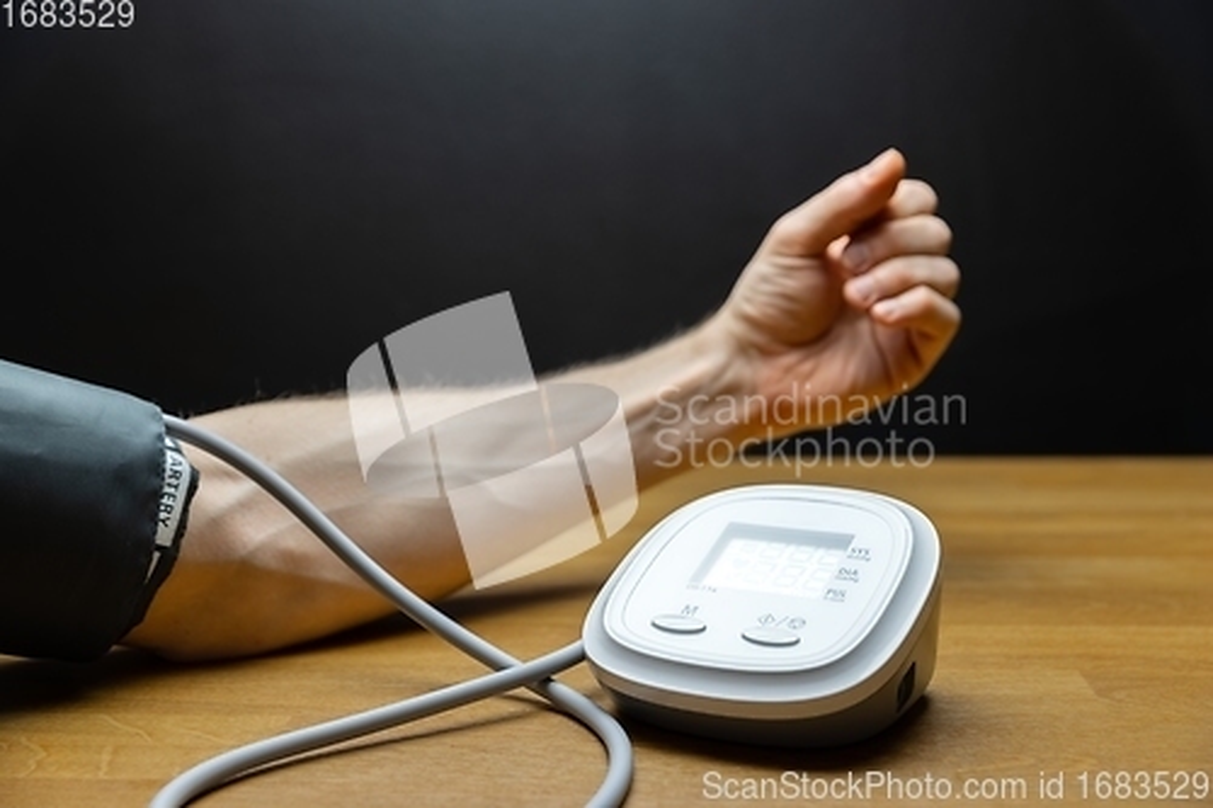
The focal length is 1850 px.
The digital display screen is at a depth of 67.6 cm.
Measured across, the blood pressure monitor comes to 12.4 cm.
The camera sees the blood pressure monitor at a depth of 64.4 cm.
